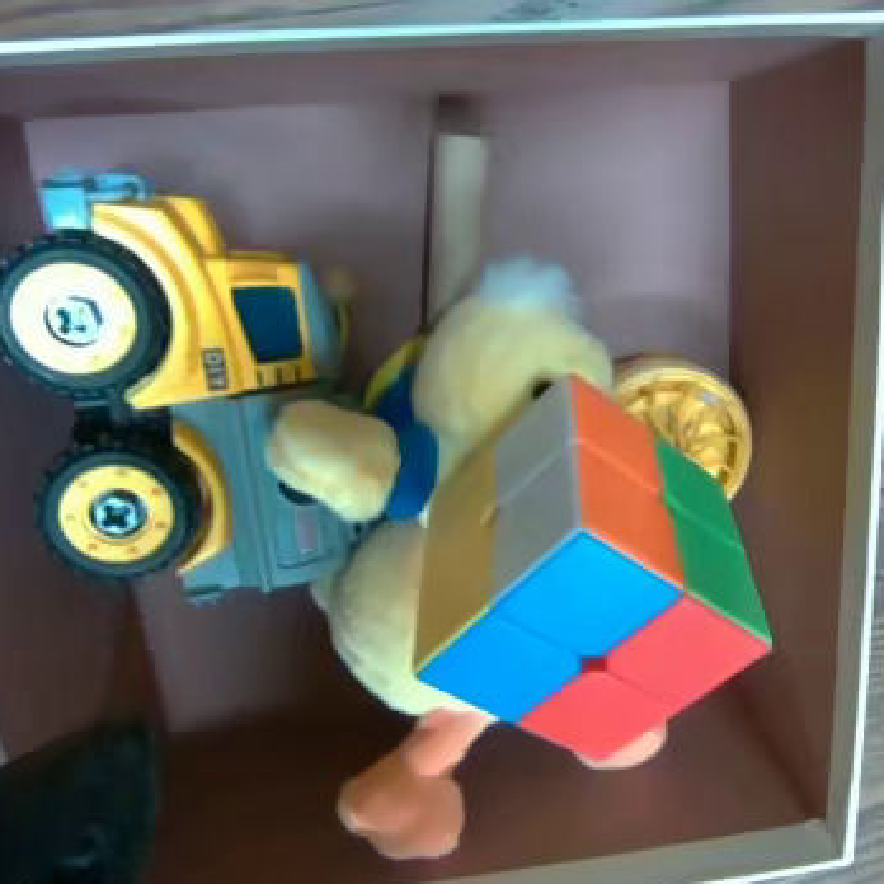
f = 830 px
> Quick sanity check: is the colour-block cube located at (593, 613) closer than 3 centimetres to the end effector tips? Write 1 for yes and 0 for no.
0
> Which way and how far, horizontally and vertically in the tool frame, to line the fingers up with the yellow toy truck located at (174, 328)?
You'd move 3.2 inches left and 0.8 inches up.
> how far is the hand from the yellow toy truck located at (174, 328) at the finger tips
It measures 5.1 inches.
